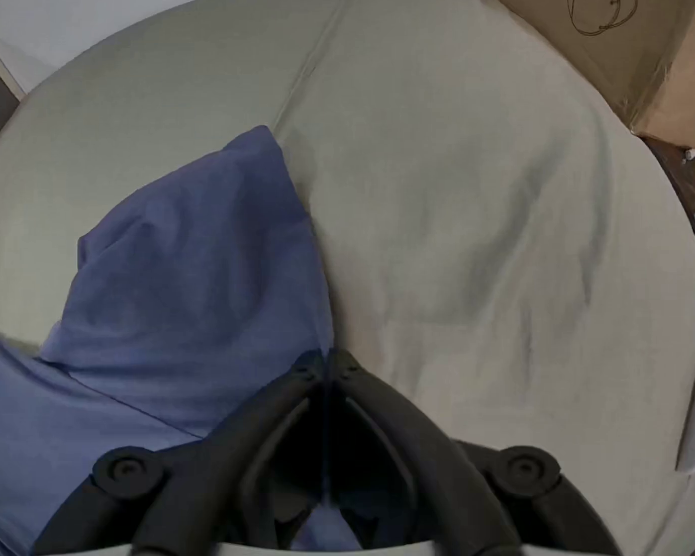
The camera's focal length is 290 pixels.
Looking through the camera, pixel (434,268) is about 14.4 cm away.
Of pixel (250,12) and pixel (478,178), the one with the larger depth is pixel (250,12).
The real-world distance between pixel (434,268) and pixel (268,145) is approximately 12.9 cm.
